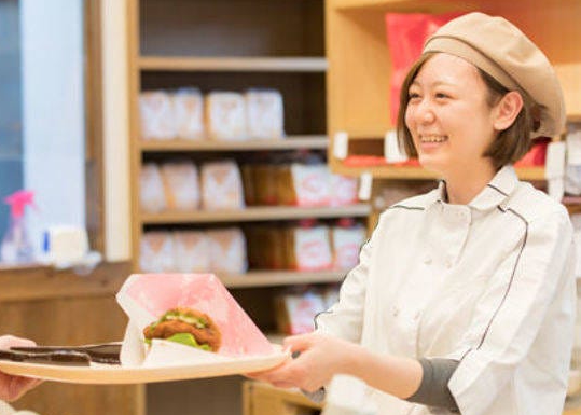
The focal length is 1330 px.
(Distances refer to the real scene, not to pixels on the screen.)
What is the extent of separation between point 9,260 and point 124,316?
497 millimetres

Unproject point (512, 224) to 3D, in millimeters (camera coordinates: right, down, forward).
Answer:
(357, 28, 2143)

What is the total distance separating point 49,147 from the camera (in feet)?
16.7

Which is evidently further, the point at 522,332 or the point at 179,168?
the point at 179,168

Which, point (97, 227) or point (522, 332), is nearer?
point (522, 332)

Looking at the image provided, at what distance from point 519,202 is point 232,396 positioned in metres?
3.91

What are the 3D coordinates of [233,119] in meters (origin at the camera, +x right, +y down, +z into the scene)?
(-0.23, -0.36, 5.46)

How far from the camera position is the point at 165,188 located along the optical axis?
5.35 meters

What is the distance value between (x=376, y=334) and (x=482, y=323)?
253 millimetres

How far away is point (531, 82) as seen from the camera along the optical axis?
2.19 meters

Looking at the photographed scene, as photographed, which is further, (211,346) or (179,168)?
(179,168)

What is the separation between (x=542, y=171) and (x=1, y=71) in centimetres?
244

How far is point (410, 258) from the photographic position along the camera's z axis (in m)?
2.25

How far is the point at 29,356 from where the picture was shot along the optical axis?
2083 mm

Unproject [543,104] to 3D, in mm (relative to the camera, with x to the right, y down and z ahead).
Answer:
(425, -173, 2237)

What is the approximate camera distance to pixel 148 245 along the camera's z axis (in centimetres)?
530

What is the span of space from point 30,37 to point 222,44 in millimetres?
1110

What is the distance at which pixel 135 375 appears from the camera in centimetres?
192

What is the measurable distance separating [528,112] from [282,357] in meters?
0.59

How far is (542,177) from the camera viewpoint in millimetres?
3432

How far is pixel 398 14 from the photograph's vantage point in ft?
13.2
